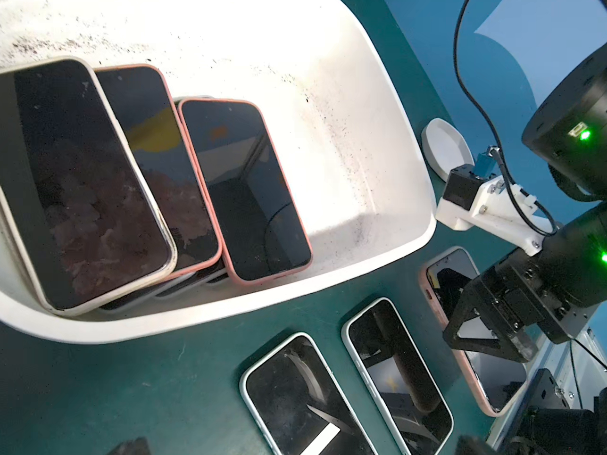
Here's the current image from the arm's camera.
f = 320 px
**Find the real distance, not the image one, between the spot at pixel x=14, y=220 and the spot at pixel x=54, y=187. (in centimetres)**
2.5 centimetres

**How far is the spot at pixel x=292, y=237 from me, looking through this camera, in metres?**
0.256 metres

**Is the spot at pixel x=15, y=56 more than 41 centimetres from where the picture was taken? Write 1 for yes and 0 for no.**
0

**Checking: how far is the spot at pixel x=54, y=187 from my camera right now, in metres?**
0.185 metres

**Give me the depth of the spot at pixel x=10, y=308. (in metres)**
0.126 metres

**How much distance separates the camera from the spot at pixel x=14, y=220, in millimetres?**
173 millimetres

